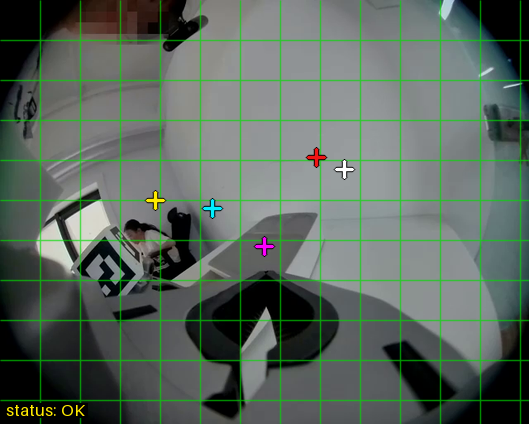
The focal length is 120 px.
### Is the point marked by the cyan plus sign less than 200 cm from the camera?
Yes.

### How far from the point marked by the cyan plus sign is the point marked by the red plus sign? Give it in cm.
90.1

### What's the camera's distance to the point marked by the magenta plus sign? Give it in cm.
27.2

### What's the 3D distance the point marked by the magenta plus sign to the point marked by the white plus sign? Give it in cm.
31.7

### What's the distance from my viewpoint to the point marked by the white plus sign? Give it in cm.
32.9

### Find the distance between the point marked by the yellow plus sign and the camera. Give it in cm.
134.2

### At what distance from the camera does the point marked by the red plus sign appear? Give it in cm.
36.5

